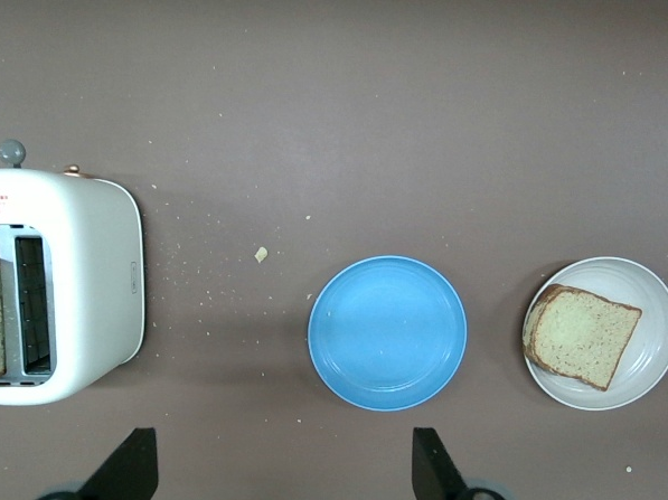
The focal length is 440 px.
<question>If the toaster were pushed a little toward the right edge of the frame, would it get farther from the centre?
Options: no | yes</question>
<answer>no</answer>
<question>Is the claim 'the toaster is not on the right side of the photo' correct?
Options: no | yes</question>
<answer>yes</answer>
